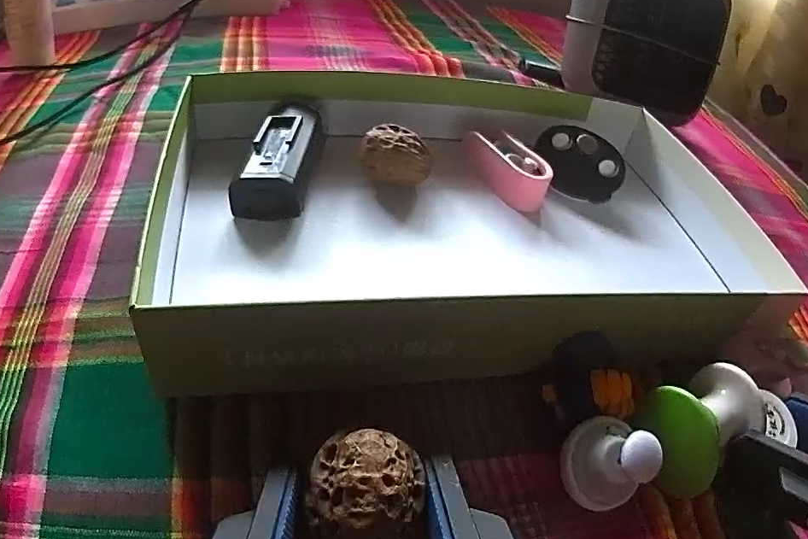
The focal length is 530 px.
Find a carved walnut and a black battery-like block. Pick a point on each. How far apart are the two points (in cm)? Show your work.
Carved walnut: at (365, 493), depth: about 10.3 cm
Black battery-like block: at (276, 166), depth: about 18.3 cm
Gap across the image: about 9.8 cm
Depth gap = 18.3 - 10.3 = 8.0 cm
Distance = sqrt(gap across the image^2 + depth gap^2) = sqrt(9.8^2 + 8.0^2) = 12.7 cm
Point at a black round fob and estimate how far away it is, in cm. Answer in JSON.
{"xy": [581, 163], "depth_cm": 22.0}
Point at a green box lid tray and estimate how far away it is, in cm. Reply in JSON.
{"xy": [447, 347], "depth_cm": 14.0}
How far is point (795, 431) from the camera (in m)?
0.128
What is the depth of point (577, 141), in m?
0.218
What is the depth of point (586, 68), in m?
0.296
